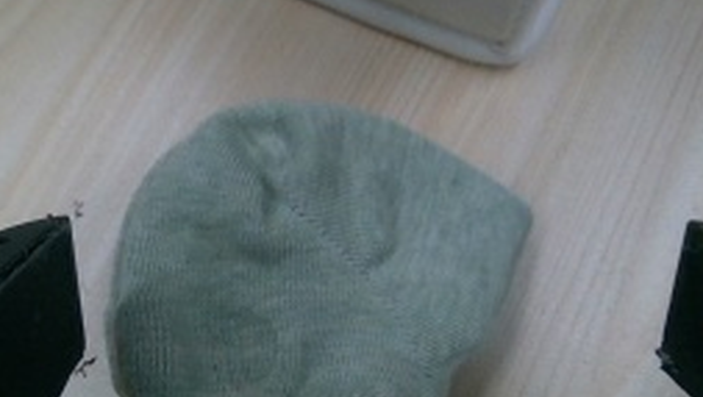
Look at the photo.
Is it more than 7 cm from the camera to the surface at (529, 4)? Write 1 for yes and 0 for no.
1
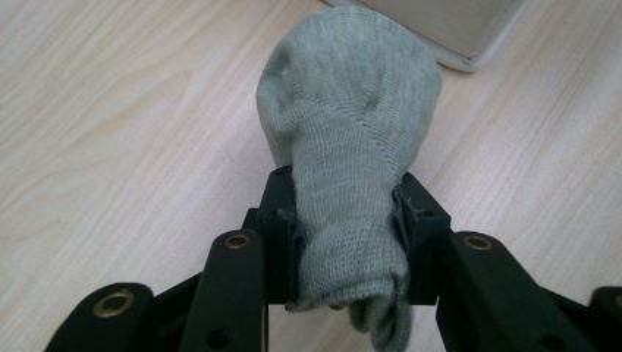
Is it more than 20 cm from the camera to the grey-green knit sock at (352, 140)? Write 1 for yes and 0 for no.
0
